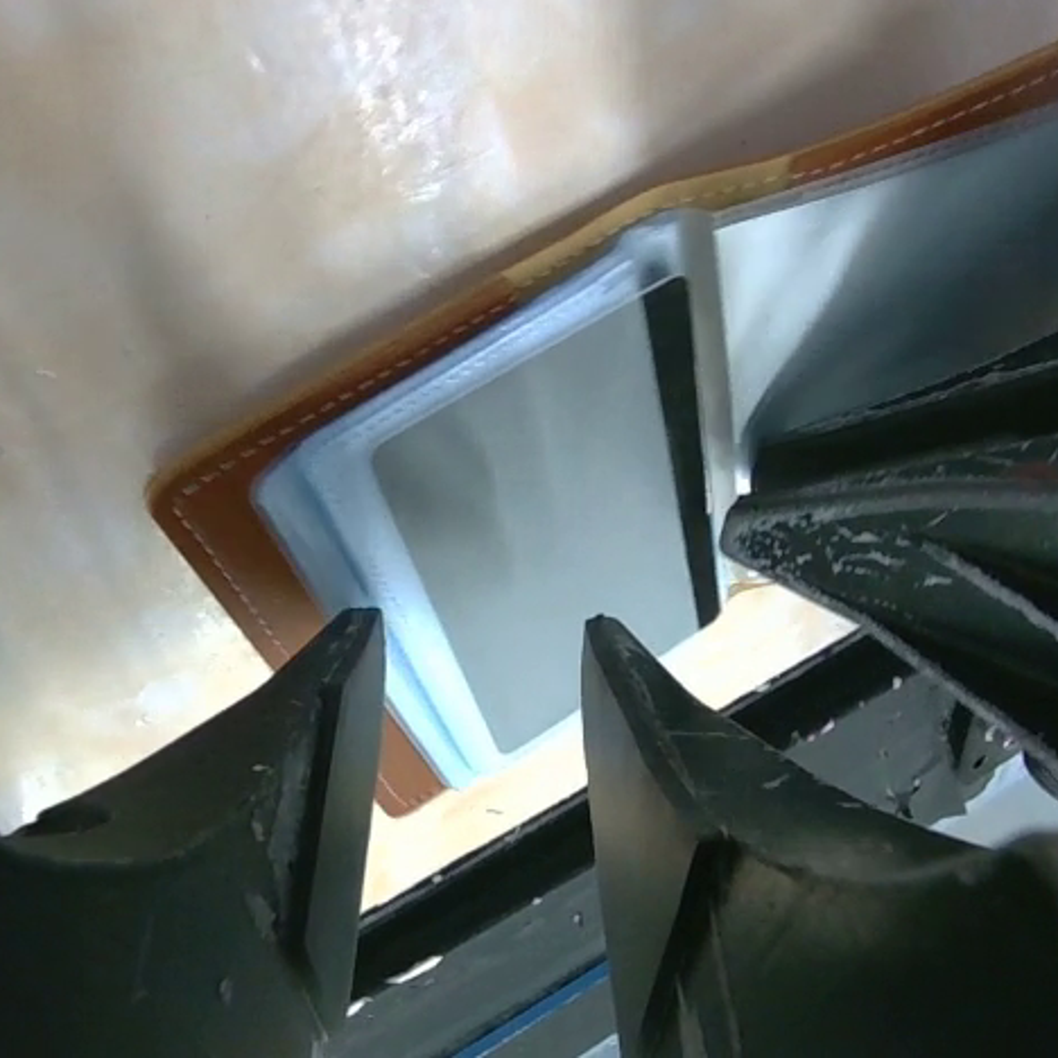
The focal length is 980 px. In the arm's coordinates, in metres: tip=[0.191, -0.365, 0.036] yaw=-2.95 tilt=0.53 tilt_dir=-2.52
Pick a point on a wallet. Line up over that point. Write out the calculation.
Wallet: at (482, 487)
Where the gripper would land: (436, 589)
Error right in the image ~ 0.009 m
Error up in the image ~ 0.018 m
Image right, in the arm's axes = (cos(yaw), sin(yaw)) = (cos(-2.95), sin(-2.95)) = (-0.982, -0.190)
Image up, in the arm's axes = (-sin(yaw), cos(yaw)) = (0.190, -0.982)
Move = error right * image right + error up * image up = 0.009 * (-0.982, -0.190) + 0.018 * (0.190, -0.982) = (-0.005, -0.019) m
Goal = tip + move = (0.191, -0.365) + (-0.005, -0.019) = (0.186, -0.384) m
Distance to move = sqrt((-0.005)**2 + (-0.019)**2) = 0.01965 m
Lined up already (within 0.02 m)? 0.01965 < 0.02, so yes
